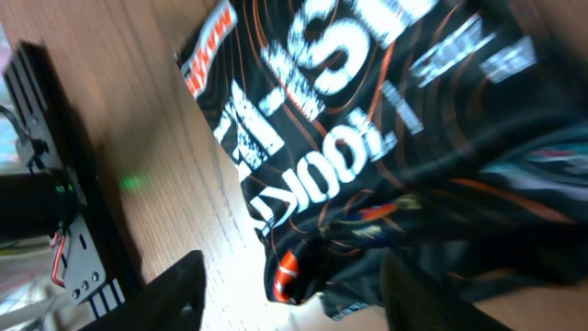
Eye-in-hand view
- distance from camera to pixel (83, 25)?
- about 31.7 centimeters
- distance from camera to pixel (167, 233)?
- about 26.5 centimeters
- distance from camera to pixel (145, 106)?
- about 27.5 centimeters
